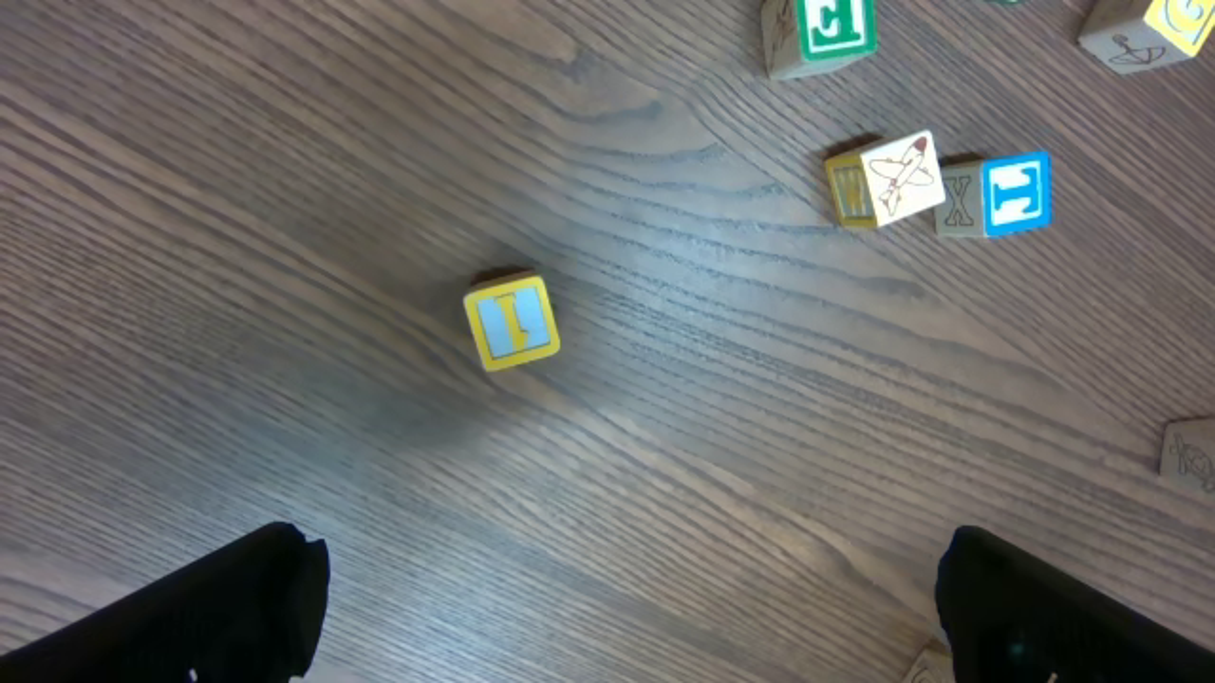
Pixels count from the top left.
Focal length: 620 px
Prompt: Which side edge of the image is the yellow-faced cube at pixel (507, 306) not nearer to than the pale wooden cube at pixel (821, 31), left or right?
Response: right

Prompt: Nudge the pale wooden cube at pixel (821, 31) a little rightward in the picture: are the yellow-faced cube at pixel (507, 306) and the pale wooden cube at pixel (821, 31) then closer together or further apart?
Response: further apart

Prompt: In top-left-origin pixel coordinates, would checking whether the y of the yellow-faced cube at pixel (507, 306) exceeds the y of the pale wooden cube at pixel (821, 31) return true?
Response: yes

